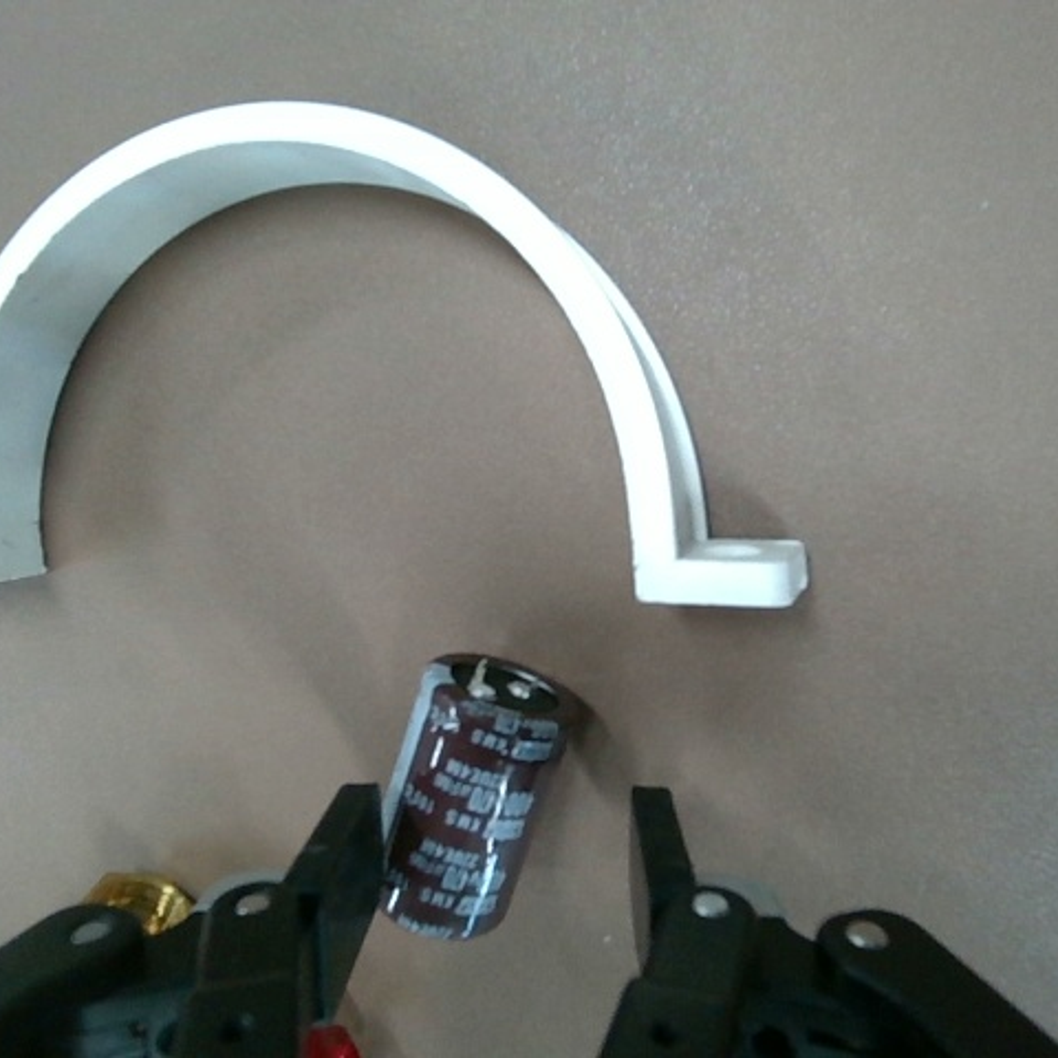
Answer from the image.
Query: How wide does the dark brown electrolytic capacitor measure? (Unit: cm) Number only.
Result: 2.7
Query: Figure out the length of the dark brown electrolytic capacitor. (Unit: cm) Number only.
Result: 5.1
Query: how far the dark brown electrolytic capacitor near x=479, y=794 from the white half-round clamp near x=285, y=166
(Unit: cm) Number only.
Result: 12.4
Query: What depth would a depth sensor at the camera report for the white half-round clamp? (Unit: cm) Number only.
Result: 16.5
